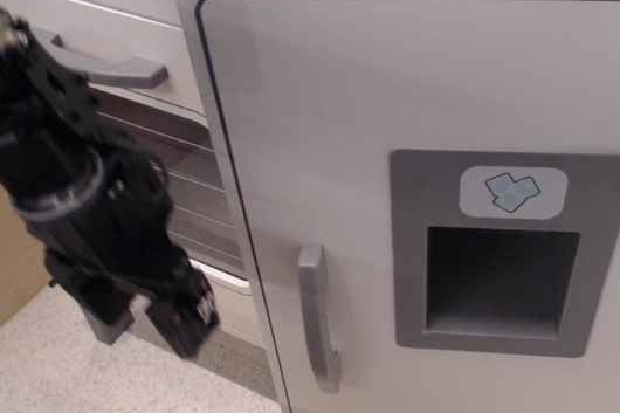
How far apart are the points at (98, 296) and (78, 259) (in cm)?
5.2
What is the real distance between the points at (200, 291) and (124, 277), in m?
0.033
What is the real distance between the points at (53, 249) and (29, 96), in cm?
10.0
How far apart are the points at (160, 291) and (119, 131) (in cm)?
7.2
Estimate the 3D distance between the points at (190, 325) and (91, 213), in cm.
7.0
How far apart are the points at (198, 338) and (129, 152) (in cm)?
10.2
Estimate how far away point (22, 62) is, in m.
0.238
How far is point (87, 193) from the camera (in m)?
0.283
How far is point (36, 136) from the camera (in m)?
0.260
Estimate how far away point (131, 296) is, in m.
0.391
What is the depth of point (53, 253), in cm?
35.0
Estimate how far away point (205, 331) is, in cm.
36.3
